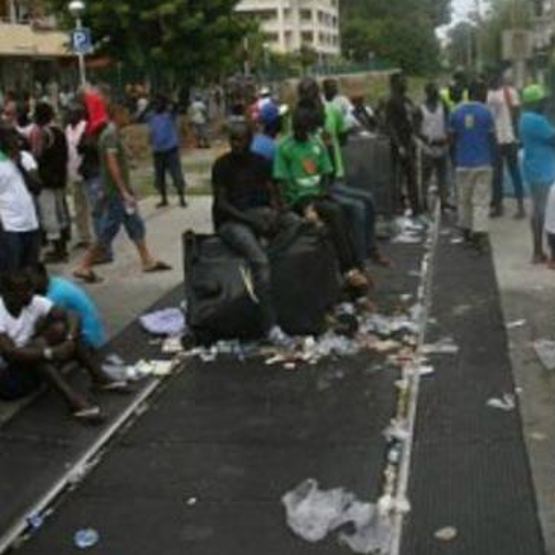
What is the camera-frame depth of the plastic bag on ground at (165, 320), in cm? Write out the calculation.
Edge pixels: (141, 327), (185, 317)
Real span parallel to the image plane ≈ 37.0 cm
Apparent span = √((185 - 141)² + (327 - 317)²) = 45 px
Focal length ≈ 1040 px
Depth = focal length · real span / apparent span = 1040 · 37.0 / 45 = 855.1 cm
